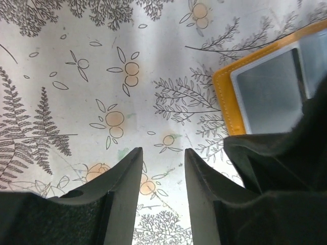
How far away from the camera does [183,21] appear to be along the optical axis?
14.9 centimetres

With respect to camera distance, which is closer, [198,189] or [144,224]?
[198,189]

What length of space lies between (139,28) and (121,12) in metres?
0.015

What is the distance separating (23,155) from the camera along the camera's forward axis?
0.150 m

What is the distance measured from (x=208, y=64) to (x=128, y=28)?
6.1 cm

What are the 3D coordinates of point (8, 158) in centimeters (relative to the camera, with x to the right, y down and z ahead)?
(-10.5, 2.4, 14.9)

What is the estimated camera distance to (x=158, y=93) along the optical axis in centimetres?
15.7

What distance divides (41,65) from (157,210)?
13.6 centimetres

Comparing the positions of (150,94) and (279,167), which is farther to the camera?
(150,94)

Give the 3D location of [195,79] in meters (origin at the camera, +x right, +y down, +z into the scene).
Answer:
(0.024, -0.031, 0.160)

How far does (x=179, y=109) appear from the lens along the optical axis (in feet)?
0.534

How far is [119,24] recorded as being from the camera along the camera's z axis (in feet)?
0.467

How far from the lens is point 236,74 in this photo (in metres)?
0.153

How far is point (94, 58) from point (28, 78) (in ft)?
0.141

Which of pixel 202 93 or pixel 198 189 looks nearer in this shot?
pixel 198 189

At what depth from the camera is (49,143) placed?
0.151 metres

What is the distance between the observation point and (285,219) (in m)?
0.032
